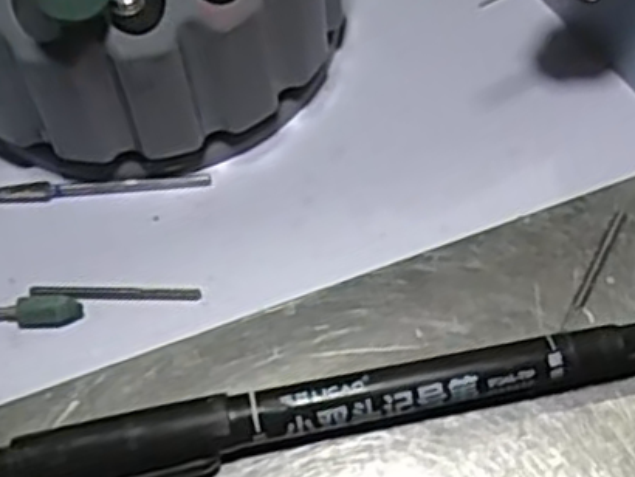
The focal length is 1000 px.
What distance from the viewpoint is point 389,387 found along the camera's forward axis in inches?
7.65

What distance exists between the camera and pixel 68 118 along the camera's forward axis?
0.724 feet

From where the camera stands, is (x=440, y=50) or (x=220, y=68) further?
(x=440, y=50)

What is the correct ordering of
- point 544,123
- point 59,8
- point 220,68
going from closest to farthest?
point 59,8, point 220,68, point 544,123

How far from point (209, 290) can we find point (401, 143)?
0.059 m

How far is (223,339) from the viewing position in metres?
0.215

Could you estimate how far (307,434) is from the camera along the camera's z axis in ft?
0.636

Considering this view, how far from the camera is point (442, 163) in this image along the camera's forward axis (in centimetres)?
23.7

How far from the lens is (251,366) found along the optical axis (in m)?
0.209

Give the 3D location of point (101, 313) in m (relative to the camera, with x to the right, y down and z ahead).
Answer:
(-0.047, 0.016, 0.220)

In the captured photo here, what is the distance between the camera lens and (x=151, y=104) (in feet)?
0.715

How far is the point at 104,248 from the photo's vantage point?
22.9cm

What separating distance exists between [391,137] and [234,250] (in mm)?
48

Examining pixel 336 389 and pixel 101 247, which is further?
pixel 101 247

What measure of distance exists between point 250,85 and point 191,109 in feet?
0.048

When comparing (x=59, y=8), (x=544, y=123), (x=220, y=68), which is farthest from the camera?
(x=544, y=123)

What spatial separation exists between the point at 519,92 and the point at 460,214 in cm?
4.1

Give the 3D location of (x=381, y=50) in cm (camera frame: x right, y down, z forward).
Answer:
(1.7, -4.8, 25.8)

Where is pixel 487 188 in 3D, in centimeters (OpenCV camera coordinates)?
(3.9, -1.2, 23.2)

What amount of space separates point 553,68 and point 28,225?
133 millimetres

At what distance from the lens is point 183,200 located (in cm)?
23.5

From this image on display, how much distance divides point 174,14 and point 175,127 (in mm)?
31

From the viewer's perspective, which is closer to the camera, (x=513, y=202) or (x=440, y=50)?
(x=513, y=202)
